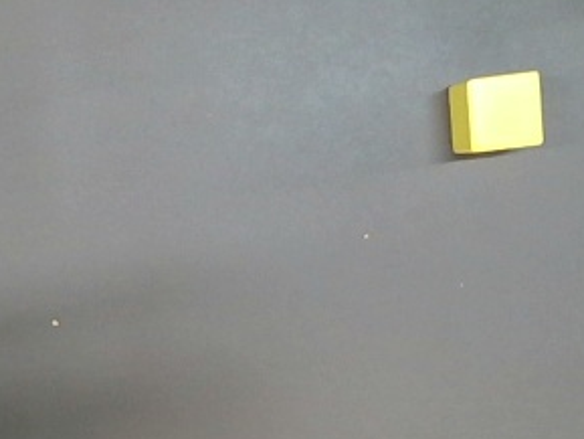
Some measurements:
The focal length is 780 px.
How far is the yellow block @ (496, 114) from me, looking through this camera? 0.554 m
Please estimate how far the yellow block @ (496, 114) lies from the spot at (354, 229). 0.128 m
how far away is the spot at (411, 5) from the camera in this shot 0.593 m
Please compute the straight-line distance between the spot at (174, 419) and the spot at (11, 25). 0.322 m
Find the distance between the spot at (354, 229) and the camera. 0.600 m
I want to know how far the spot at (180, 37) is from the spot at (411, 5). 0.169 m
